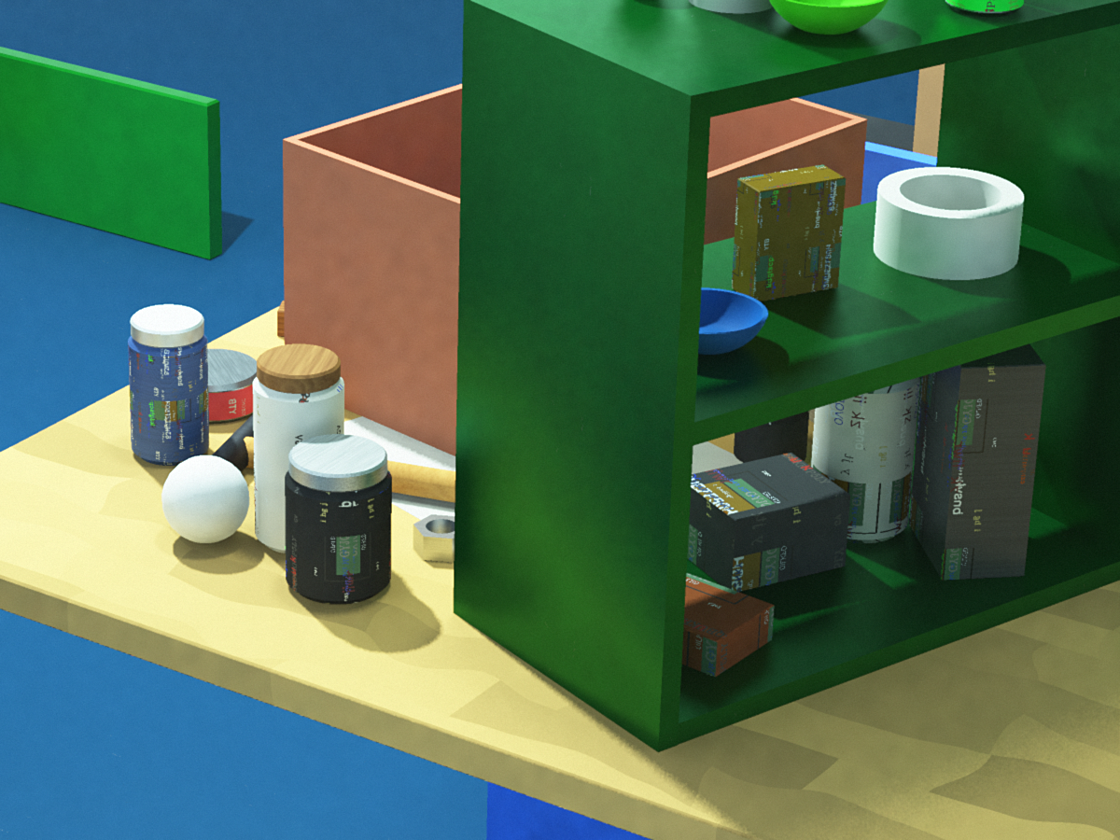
Operator: Find the depth of the jar located at <168, 385>. No need to be exact. Spell it out.
Robot: Two hundred forty-six centimetres
Operator: Find the depth of the box located at <766, 523>. No need to be exact. Spell it out.
Robot: Two hundred twenty-eight centimetres
Operator: Find the depth of the surface at <119, 143>. No need to be exact. Spell it out.
Robot: Five hundred thirty-one centimetres
Operator: Find the depth of the surface at <1050, 214>. No need to be exact. Spell it out.
Robot: Two hundred thirty-four centimetres
Operator: Find the depth of the surface at <86, 749>. No need to be exact. Spell it out.
Robot: Three hundred eighty-two centimetres
